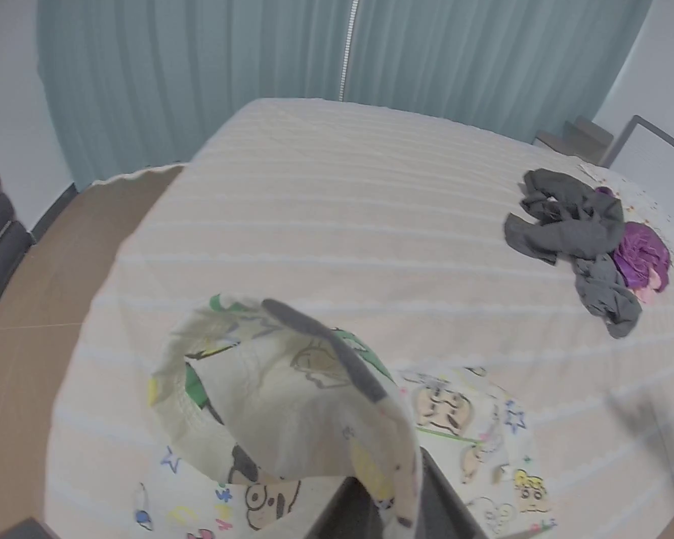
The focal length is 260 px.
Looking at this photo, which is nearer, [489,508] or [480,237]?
[489,508]

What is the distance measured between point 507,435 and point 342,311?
222 mm

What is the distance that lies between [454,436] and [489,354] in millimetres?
120

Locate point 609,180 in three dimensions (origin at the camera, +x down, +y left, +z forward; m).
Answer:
(-0.492, -1.231, 0.806)

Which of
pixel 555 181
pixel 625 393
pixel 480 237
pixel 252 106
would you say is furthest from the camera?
pixel 252 106

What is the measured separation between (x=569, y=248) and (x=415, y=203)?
30.9cm

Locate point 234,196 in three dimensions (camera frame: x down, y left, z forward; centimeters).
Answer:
(-13.0, 18.4, 46.6)

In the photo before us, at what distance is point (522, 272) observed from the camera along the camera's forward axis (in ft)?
1.205

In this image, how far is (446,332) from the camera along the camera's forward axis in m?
0.282

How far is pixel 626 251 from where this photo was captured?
0.371m

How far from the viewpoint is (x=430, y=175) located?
57.9cm

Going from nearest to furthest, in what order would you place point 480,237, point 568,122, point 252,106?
point 480,237, point 252,106, point 568,122

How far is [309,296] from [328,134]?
56.7cm

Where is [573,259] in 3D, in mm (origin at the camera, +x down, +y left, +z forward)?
(-40, -484, 411)

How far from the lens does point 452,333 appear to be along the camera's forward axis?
28.1 cm

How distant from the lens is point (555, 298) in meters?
0.330

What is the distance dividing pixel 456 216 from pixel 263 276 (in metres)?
0.358

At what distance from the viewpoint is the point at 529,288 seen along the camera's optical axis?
0.341 metres

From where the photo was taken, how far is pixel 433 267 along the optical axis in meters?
0.358

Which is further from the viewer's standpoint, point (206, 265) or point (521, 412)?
point (206, 265)

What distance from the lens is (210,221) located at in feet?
1.362

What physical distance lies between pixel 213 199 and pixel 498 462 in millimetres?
553

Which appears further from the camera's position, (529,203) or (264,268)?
(529,203)
